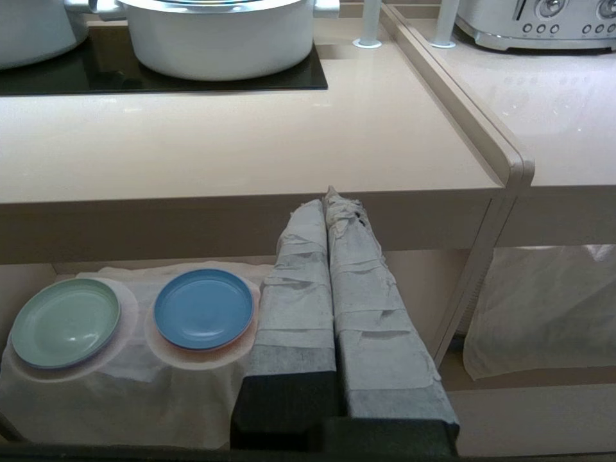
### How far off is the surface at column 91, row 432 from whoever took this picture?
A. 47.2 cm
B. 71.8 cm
B

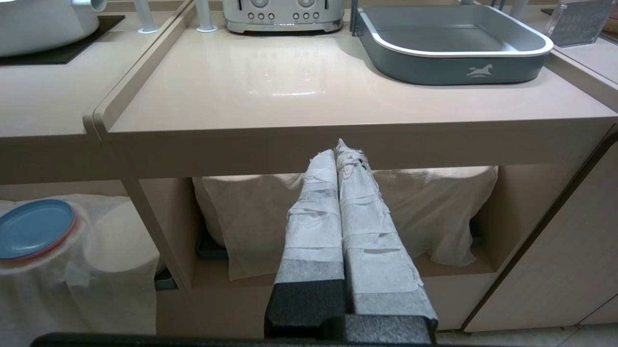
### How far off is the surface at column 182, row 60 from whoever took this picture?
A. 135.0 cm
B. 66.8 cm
B

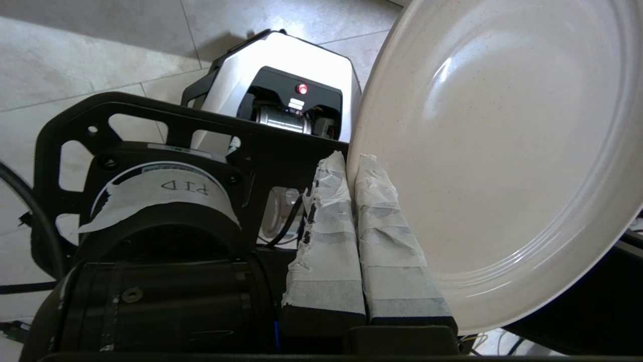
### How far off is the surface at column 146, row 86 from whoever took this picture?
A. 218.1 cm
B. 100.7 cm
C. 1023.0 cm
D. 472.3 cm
B

